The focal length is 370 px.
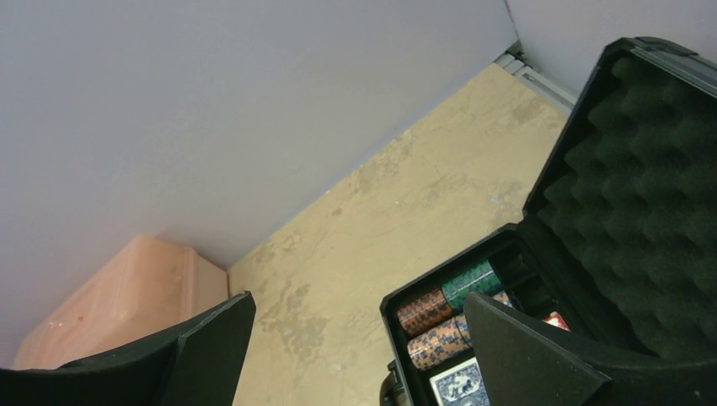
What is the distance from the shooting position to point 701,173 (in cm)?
26.2

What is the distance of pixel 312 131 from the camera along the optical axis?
684mm

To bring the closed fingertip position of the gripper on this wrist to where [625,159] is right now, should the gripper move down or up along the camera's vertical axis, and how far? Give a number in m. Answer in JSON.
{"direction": "up", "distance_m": 0.078}

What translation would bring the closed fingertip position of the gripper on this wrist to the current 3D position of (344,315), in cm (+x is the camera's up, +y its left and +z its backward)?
(-13.8, 3.1, -44.8)

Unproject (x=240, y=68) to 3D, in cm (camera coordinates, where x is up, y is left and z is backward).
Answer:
(22.0, 19.7, -57.9)

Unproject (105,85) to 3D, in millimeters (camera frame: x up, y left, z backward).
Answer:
(183, 387, -540)

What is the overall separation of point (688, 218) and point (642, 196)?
37mm

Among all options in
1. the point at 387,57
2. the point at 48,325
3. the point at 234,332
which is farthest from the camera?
the point at 48,325

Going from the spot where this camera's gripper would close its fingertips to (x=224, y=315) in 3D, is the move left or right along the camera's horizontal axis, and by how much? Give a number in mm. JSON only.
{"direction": "left", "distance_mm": 41}

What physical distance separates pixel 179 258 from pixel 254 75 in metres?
0.388

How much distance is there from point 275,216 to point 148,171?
0.251 meters

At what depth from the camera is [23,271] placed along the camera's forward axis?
2.279 ft

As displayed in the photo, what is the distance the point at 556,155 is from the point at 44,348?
923 mm

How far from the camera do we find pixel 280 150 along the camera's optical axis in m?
0.691

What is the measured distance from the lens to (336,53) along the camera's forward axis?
606 mm

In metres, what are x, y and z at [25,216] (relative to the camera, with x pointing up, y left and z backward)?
(-0.016, 0.589, -0.630)

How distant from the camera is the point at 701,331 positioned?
278 mm

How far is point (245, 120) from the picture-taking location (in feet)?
2.079

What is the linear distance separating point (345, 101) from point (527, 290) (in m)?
0.435

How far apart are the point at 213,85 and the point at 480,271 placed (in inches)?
19.30

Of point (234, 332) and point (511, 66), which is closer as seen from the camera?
point (234, 332)

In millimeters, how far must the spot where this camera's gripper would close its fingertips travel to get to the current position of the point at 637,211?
295

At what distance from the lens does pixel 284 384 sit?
596 millimetres

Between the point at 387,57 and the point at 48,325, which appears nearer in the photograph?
the point at 387,57

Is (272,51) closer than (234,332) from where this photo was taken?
No

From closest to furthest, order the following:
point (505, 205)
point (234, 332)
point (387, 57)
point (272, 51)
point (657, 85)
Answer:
point (234, 332) < point (657, 85) < point (505, 205) < point (272, 51) < point (387, 57)

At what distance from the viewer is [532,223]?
0.423 metres
